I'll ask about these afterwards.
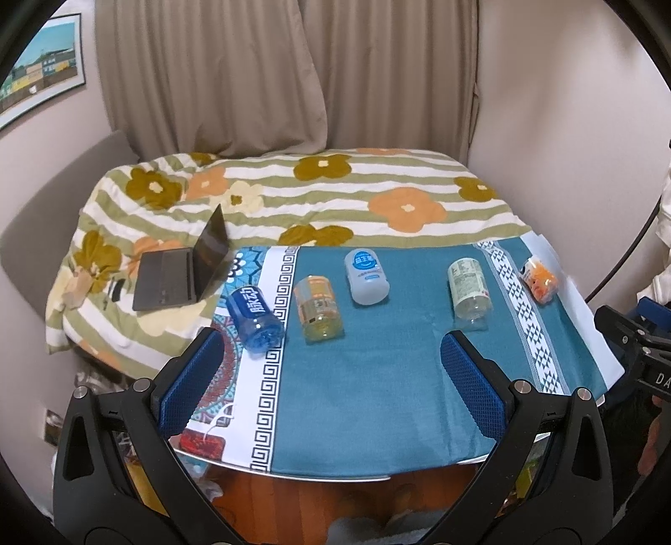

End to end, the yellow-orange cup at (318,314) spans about 3.8 inches.
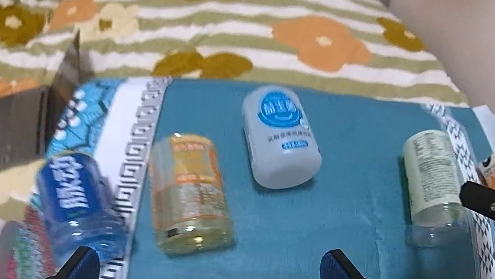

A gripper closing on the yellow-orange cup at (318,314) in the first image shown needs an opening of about 2.2 inches.
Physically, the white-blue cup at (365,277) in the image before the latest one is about 3.6 inches in length.
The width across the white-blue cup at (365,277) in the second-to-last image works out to 2.2 inches.
